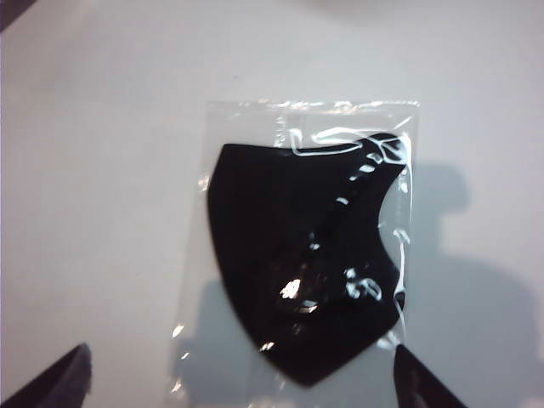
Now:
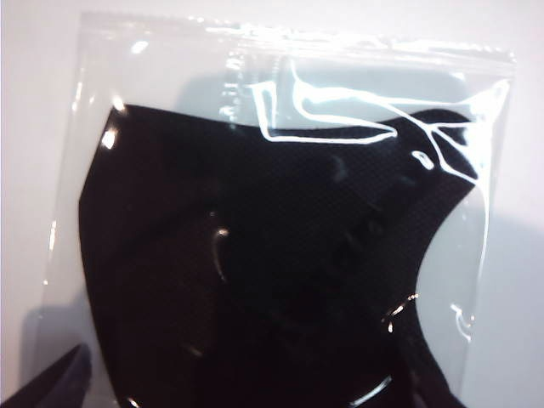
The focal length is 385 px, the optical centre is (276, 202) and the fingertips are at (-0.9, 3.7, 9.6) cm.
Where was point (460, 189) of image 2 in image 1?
[396, 170]
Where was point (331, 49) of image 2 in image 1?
[328, 109]
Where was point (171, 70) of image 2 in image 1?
[250, 125]
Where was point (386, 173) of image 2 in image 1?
[358, 165]
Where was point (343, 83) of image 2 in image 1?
[335, 124]
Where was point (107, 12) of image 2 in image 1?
[219, 101]
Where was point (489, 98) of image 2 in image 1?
[407, 125]
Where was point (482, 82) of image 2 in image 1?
[402, 117]
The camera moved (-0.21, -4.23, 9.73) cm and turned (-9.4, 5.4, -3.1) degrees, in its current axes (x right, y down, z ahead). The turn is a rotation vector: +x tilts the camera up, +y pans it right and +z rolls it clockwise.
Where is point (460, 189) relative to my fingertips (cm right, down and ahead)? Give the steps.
In image 1: (396, 170)
Lens distortion: small
Corrected for the turn = (396, 170) rotated by (9.4, -5.4, 3.1) degrees = (363, 112)
Parallax in x = 363 − 460 = -97 px
Pixels from centre = 363 − 276 = 87 px
Depth = (focal length × move right − pixels from centre × move ahead) / parallax = (385 × (-0.21) − 87 × 9.73) / (-97) = (-80.85 − 846.51) / (-97) = -927.36 / (-97) = 9.6 cm
Right of the camera = (x − centre x) × depth / focal length = (460 − 276) × 9.6 / 385 = 4.6 cm
Down from the camera = (y − centre y) × depth / focal length = (189 − 202) × 9.6 / 385 = -0.3 cm
Offset = (right, down, depth) − fingertips = (4.6, -0.3, 9.6) − (-0.9, 3.7, 9.6) = (5.5, -4.0, 0.0) cm
Would the fingertips close on that exact spot? no
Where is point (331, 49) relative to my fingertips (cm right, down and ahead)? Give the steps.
In image 1: (328, 109)
Lens distortion: small
Corrected for the turn = (328, 109) rotated by (9.4, -5.4, 3.1) degrees = (300, 42)
Parallax in x = 300 − 331 = -31 px
Pixels from centre = 300 − 276 = 24 px
Depth = (focal length × move right − pixels from centre × move ahead) / parallax = (385 × (-0.21) − 24 × 9.73) / (-31) = (-80.85 − 233.52) / (-31) = -314.37 / (-31) = 10.1 cm
Right of the camera = (x − centre x) × depth / focal length = (331 − 276) × 10.1 / 385 = 1.4 cm
Down from the camera = (y − centre y) × depth / focal length = (49 − 202) × 10.1 / 385 = -4.0 cm
Offset = (right, down, depth) − fingertips = (1.4, -4.0, 10.1) − (-0.9, 3.7, 9.6) = (2.3, -7.7, 0.5) cm
Would the fingertips close on that exact spot? no
